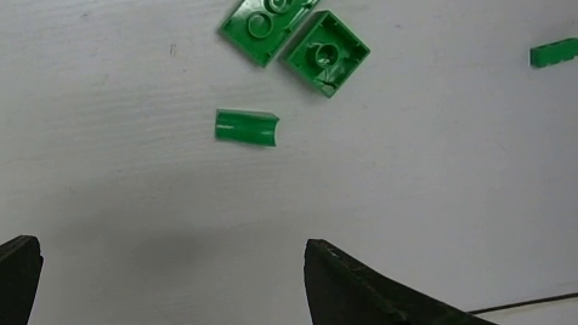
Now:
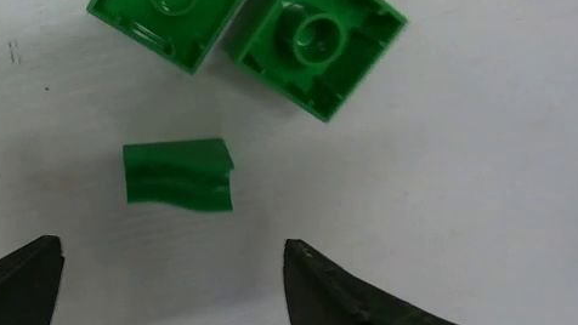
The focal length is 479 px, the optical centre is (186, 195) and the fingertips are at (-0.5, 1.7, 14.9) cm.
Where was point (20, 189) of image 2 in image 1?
[154, 126]
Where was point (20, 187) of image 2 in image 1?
[155, 124]
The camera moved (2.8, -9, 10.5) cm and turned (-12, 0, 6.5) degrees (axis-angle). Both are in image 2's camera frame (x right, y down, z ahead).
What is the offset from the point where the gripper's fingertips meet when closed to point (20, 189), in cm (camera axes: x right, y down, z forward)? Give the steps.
Same point in image 1: (154, 126)
Lens distortion: small
Corrected for the turn = (154, 126) rotated by (12, 0, -6.5) degrees = (138, 23)
Parallax in y = 23 − 189 = -166 px
Pixels from centre = 23 − 195 = -172 px
Depth = (focal length × move down − pixels from centre × move ahead) ÷ parallax = (479 × (-9) − (-172) × 10.5) ÷ (-166) = (-4311 − (-1806)) ÷ (-166) = -2505 ÷ (-166) = 15.1 cm
Right of the camera = (x − centre x) × depth ÷ focal length = (20 − 186) × 15.1 ÷ 479 = -5.2 cm
Down from the camera = (y − centre y) × depth ÷ focal length = (189 − 195) × 15.1 ÷ 479 = -0.2 cm
Offset = (right, down, depth) − fingertips = (-5.2, -0.2, 15.1) − (-0.5, 1.7, 14.9) = (-4.7, -1.9, 0.2) cm
Is that point where the fingertips would close? maybe
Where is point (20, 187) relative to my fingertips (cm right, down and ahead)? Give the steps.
Same point in image 1: (155, 124)
Lens distortion: small
Corrected for the turn = (155, 124) rotated by (12, 0, -6.5) degrees = (139, 21)
Parallax in y = 21 − 187 = -166 px
Pixels from centre = 21 − 195 = -174 px
Depth = (focal length × move down − pixels from centre × move ahead) ÷ parallax = (479 × (-9) − (-174) × 10.5) ÷ (-166) = (-4311 − (-1827)) ÷ (-166) = -2484 ÷ (-166) = 15.0 cm
Right of the camera = (x − centre x) × depth ÷ focal length = (20 − 186) × 15.0 ÷ 479 = -5.2 cm
Down from the camera = (y − centre y) × depth ÷ focal length = (187 − 195) × 15.0 ÷ 479 = -0.3 cm
Offset = (right, down, depth) − fingertips = (-5.2, -0.3, 15.0) − (-0.5, 1.7, 14.9) = (-4.7, -2.0, 0.1) cm
Is that point where the fingertips would close? maybe
